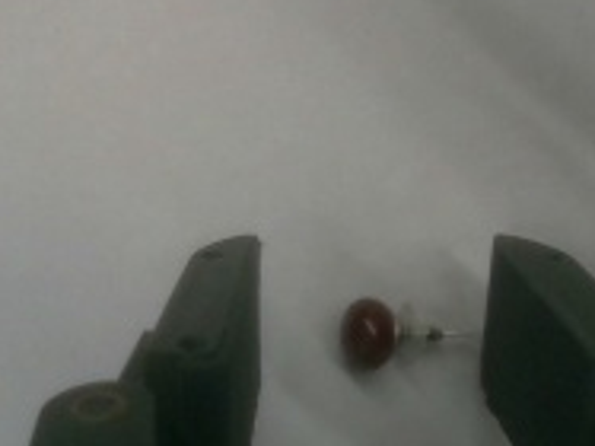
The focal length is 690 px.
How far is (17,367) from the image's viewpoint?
12.1 centimetres

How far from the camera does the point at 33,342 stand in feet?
0.399

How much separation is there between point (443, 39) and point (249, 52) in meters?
0.036

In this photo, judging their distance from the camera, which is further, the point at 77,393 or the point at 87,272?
the point at 87,272

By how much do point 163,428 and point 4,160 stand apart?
0.258 ft

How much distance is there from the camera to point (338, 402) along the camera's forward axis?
4.54 inches

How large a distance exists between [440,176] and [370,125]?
0.61 inches

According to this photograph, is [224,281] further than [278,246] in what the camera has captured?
No

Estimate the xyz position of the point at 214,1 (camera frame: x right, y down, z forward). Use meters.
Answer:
(-0.016, -0.042, 0.132)

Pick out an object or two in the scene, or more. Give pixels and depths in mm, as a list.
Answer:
- metal pin (370,332): 114 mm

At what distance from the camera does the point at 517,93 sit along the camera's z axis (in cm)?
12.3

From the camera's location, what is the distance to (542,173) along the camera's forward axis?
120 mm

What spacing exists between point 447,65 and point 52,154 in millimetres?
74

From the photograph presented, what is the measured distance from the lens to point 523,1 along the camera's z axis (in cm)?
12.7

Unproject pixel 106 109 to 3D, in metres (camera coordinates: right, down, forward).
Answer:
(-0.035, -0.021, 0.130)

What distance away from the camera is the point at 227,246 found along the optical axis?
0.095 m

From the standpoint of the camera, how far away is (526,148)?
121mm
